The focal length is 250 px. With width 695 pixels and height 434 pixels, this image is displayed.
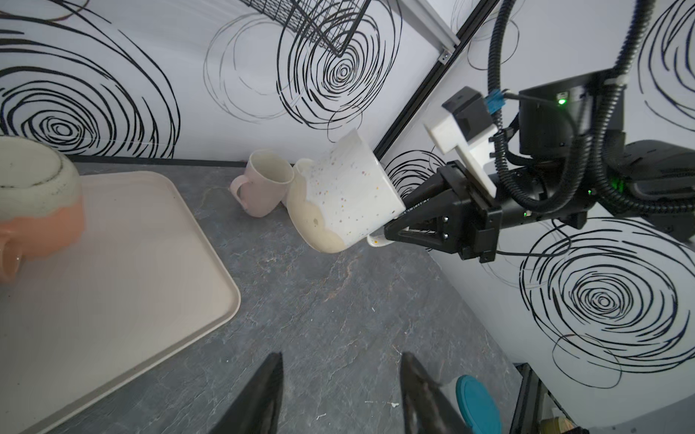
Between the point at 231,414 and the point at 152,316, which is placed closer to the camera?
the point at 231,414

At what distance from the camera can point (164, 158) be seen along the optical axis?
0.478 meters

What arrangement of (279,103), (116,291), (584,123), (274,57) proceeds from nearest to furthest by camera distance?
(584,123) → (116,291) → (274,57) → (279,103)

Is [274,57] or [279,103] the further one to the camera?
[279,103]

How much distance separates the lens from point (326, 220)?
222 mm

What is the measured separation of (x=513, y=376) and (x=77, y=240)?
871 millimetres

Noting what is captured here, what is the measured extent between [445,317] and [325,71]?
608 millimetres

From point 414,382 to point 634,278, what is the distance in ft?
2.464

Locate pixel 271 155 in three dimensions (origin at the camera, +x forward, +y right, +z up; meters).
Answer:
(0.463, -0.142, 0.107)

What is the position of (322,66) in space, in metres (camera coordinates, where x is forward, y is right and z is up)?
(0.544, -0.056, 0.305)

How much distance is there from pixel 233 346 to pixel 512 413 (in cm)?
58.8

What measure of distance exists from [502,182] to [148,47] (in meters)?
0.496

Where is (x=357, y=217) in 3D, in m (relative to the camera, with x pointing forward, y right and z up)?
(0.219, 0.009, 0.000)

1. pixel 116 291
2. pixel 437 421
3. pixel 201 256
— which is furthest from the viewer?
pixel 201 256

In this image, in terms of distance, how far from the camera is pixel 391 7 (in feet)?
1.745

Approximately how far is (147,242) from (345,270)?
337 mm

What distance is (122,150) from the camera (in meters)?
0.425

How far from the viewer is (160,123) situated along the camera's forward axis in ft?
1.429

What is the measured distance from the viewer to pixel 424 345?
51.8cm

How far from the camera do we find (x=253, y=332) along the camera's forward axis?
350mm

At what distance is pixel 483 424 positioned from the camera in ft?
1.194

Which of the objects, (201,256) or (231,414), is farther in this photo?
(201,256)

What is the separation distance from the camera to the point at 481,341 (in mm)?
634
